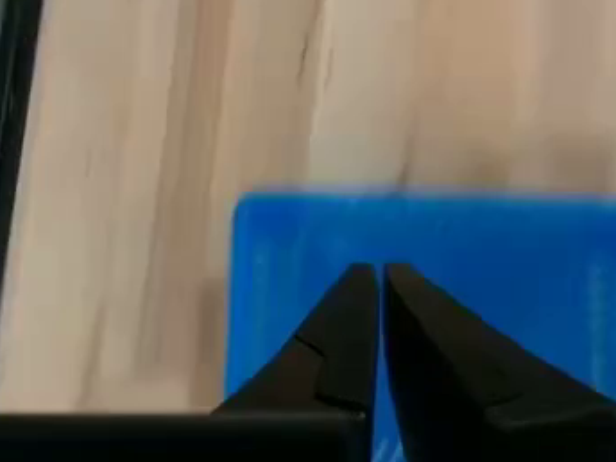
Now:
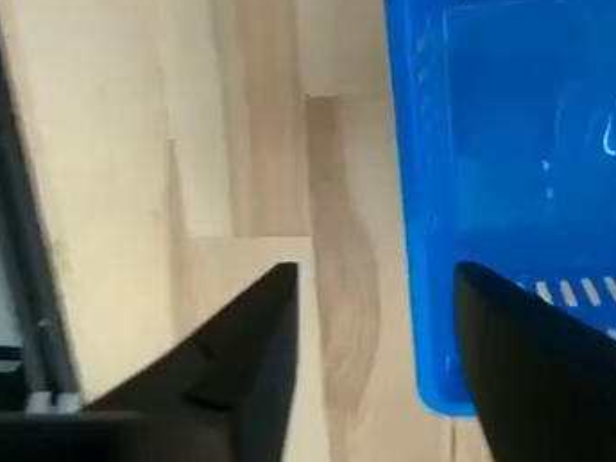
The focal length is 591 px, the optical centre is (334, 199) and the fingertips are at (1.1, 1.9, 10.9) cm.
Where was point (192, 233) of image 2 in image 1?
[103, 372]
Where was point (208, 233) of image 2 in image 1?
[115, 370]
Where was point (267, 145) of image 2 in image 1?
[171, 310]
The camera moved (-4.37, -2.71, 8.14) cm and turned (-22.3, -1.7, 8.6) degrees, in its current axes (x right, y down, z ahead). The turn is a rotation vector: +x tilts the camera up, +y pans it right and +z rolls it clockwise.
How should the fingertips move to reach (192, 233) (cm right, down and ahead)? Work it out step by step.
Match in image 1: (103, 372)
Lens distortion: small
With the camera's turn undone = (103, 372) rotated by (22.3, 1.7, -8.6) degrees = (143, 167)
Disparity in y = 167 − 233 = -66 px
Pixels from centre = 167 − 199 = -32 px
Depth = (focal length × move down − pixels from centre × move ahead) ÷ disparity = (591 × (-2.71) − (-32) × 8.14) ÷ (-66) = (-1601.61 − (-260.48)) ÷ (-66) = -1341.13 ÷ (-66) = 20.3 cm
Right of the camera = (x − centre x) × depth ÷ focal length = (192 − 334) × 20.3 ÷ 591 = -4.9 cm
Down from the camera = (y − centre y) × depth ÷ focal length = (233 − 199) × 20.3 ÷ 591 = 1.2 cm
Offset = (right, down, depth) − fingertips = (-4.9, 1.2, 20.3) − (1.1, 1.9, 10.9) = (-6.0, -0.7, 9.4) cm
Between the fingers? no
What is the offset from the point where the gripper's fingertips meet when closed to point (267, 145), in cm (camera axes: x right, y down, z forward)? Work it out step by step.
Match in image 1: (171, 310)
Lens distortion: small
With the camera's turn undone = (171, 310) rotated by (22.3, 1.7, -8.6) degrees = (191, 100)
Disparity in x = 191 − 267 = -76 px
Pixels from centre = 191 − 334 = -143 px
Depth = (focal length × move right − pixels from centre × move ahead) ÷ disparity = (591 × (-4.37) − (-143) × 8.14) ÷ (-76) = (-2582.67 − (-1164.02)) ÷ (-76) = -1418.65 ÷ (-76) = 18.7 cm
Right of the camera = (x − centre x) × depth ÷ focal length = (267 − 334) × 18.7 ÷ 591 = -2.1 cm
Down from the camera = (y − centre y) × depth ÷ focal length = (145 − 199) × 18.7 ÷ 591 = -1.7 cm
Offset = (right, down, depth) − fingertips = (-2.1, -1.7, 18.7) − (1.1, 1.9, 10.9) = (-3.2, -3.6, 7.8) cm
Between the fingers? no
